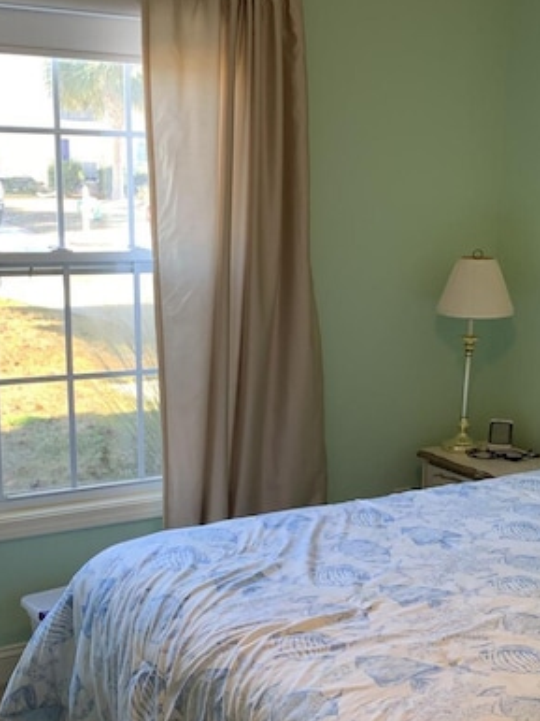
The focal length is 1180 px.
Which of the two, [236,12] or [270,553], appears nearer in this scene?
[270,553]

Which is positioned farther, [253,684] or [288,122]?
[288,122]

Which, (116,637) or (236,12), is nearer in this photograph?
(116,637)

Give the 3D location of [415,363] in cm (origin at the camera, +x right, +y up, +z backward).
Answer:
(54, -1, -439)

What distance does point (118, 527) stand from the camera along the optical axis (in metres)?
3.91

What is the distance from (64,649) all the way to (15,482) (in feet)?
3.47

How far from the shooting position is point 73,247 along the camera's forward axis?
3.82 m

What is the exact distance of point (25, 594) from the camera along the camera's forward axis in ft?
12.2

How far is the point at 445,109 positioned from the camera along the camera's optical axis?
435cm

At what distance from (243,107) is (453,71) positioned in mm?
952

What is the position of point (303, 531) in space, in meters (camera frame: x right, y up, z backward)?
(0.08, -0.42, -2.91)

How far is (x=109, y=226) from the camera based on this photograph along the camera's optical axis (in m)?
3.88

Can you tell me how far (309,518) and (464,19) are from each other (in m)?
2.18

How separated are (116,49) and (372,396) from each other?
1.46m

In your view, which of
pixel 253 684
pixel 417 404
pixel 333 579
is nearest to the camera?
pixel 253 684

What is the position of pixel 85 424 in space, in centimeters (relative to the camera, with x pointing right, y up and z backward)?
(-60, -21, -389)

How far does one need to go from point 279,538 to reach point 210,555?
21 centimetres

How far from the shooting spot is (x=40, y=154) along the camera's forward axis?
373 centimetres

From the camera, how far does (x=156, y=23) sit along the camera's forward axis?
3.67 metres

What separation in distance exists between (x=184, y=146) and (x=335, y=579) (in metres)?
1.68

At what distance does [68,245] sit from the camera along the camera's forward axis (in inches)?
150

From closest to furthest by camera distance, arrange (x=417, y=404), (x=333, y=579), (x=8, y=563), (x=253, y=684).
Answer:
(x=253, y=684)
(x=333, y=579)
(x=8, y=563)
(x=417, y=404)

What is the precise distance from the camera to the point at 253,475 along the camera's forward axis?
3942 mm
